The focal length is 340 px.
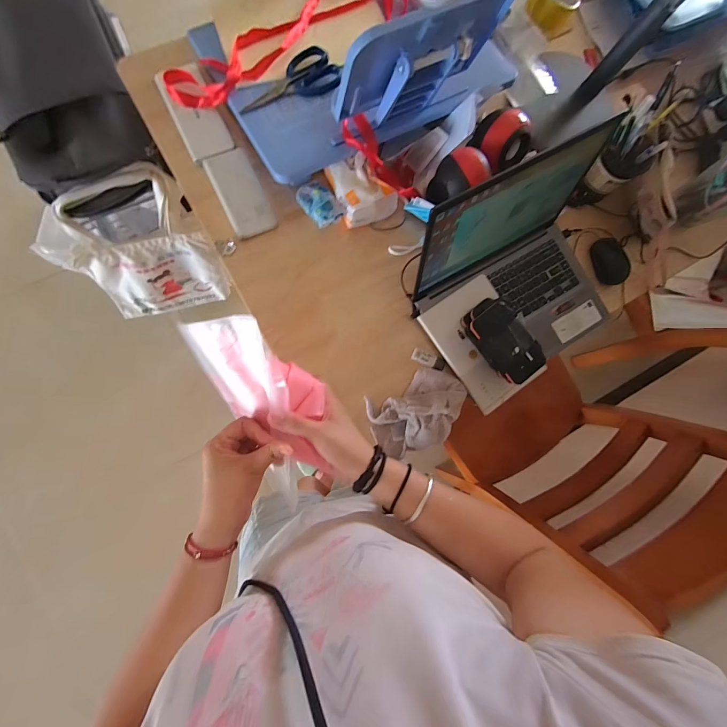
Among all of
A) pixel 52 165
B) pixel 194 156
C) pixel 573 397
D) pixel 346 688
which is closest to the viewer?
pixel 346 688

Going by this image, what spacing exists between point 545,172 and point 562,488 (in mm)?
695

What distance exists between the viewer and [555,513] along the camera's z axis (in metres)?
0.755

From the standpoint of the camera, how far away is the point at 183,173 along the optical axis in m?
0.589

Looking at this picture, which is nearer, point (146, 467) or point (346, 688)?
point (346, 688)

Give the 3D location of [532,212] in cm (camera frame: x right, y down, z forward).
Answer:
(28.3, -25.3, 56.8)

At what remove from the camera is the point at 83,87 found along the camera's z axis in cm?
64.0

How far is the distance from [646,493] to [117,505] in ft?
5.515

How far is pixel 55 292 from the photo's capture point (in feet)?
3.208

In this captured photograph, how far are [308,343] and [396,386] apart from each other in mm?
171

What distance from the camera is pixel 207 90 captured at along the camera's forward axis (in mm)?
569

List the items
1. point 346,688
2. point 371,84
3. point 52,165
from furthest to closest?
1. point 52,165
2. point 371,84
3. point 346,688

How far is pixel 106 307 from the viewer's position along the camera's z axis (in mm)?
1069

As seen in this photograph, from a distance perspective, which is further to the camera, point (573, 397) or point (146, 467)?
point (146, 467)

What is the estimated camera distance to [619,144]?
57.9 centimetres

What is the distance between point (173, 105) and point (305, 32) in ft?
0.868

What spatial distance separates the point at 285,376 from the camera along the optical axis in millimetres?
364

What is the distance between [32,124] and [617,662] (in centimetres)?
103.1

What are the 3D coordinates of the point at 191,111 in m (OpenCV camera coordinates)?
(-0.293, -0.428, 0.577)

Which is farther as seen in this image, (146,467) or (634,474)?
(146,467)

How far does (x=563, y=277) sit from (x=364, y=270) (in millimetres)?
378

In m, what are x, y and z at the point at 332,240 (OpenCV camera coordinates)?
(-0.055, -0.221, 0.610)

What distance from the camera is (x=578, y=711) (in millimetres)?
157
